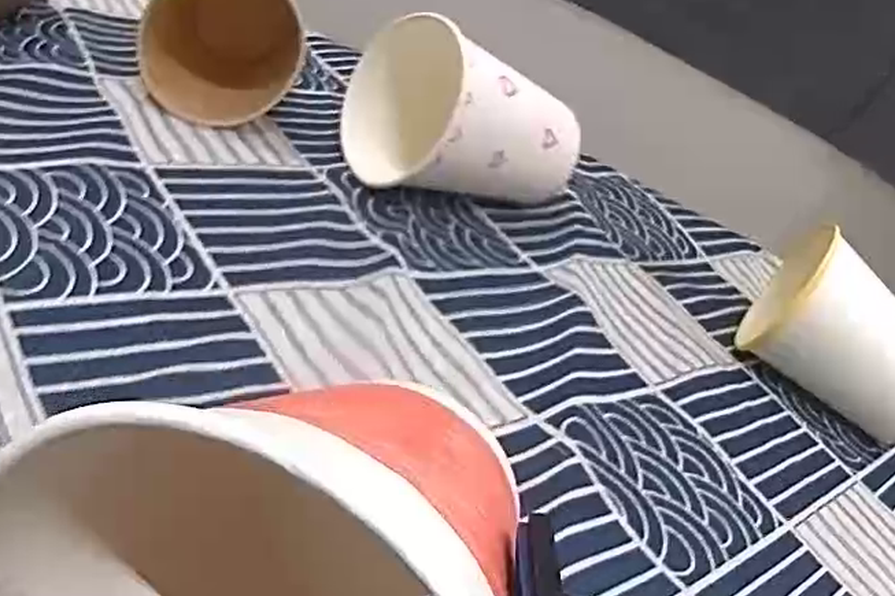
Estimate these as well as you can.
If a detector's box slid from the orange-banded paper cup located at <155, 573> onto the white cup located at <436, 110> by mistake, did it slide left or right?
right
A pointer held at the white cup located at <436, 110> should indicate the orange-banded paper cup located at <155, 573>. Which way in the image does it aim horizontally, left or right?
left
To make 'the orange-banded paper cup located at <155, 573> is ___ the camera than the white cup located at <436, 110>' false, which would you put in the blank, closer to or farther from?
farther from
